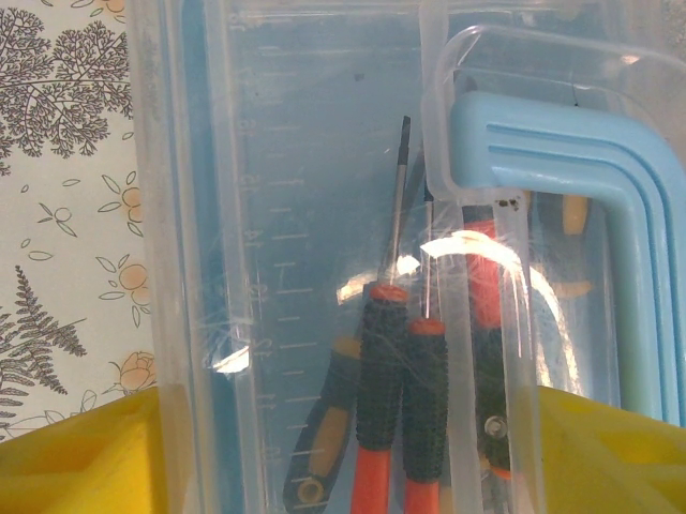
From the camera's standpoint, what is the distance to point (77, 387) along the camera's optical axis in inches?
7.48

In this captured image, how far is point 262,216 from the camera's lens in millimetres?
198

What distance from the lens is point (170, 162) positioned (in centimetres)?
19.5

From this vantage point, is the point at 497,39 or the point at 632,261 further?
the point at 497,39

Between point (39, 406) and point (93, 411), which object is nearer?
point (93, 411)

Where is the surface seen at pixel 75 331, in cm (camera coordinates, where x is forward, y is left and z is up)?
(19.0, 12.5, -3.4)

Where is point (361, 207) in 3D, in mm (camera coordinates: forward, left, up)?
(201, -7, 24)

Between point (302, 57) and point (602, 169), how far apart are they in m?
0.158

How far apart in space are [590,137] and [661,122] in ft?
0.649

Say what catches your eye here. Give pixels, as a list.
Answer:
- light-blue handle (600, 193)

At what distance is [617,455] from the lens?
0.217 ft

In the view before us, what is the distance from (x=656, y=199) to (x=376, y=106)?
0.141m

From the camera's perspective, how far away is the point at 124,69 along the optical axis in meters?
0.193

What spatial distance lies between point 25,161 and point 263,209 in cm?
10.8

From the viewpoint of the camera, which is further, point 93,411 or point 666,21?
point 666,21

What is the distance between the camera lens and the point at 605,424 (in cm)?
7.2

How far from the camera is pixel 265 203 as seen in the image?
19.8 cm

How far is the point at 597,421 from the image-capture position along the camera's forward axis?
0.073 metres
